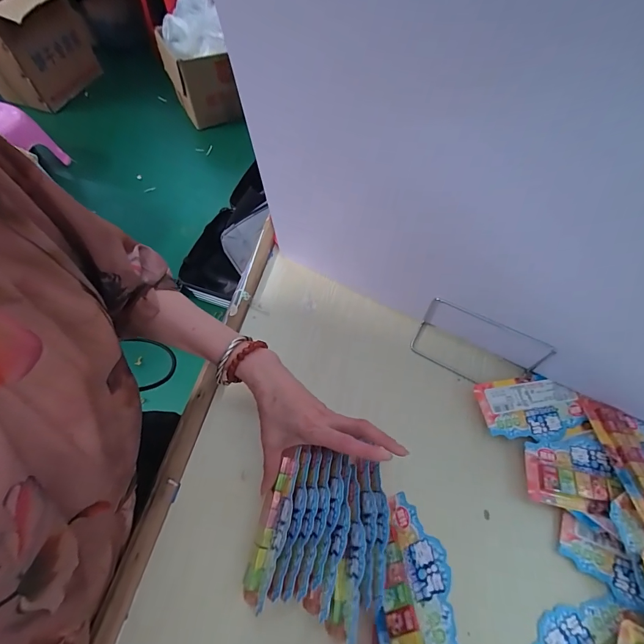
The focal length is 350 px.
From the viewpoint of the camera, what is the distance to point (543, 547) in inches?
14.65

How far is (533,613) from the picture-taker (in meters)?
0.347

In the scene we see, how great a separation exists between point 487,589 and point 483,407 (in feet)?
0.605

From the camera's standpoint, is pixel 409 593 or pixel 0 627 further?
pixel 409 593

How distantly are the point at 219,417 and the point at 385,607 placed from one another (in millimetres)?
260

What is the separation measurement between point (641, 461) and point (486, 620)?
0.765ft

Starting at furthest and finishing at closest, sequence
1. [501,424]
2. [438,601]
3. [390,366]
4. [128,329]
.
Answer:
[390,366] → [501,424] → [128,329] → [438,601]

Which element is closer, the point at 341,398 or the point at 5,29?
the point at 341,398

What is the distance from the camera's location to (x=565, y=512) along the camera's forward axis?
0.376 m

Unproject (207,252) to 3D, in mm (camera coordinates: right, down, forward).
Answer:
(-418, -253, 1279)

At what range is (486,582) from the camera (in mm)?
366

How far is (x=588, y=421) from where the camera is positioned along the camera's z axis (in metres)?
0.423

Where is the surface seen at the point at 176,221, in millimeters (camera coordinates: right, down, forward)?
(-805, -557, 1944)

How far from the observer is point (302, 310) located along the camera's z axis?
51.6 cm

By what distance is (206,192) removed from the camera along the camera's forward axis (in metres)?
1.824

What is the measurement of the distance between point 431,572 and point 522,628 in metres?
0.129

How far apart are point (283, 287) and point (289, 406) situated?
223 millimetres

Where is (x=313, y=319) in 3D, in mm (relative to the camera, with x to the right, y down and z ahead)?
(-13, -4, 515)

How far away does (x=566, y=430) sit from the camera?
1.378 feet

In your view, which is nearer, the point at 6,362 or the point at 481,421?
the point at 6,362

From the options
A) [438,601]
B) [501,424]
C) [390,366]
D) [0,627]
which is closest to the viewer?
[0,627]

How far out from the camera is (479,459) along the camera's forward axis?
426 mm
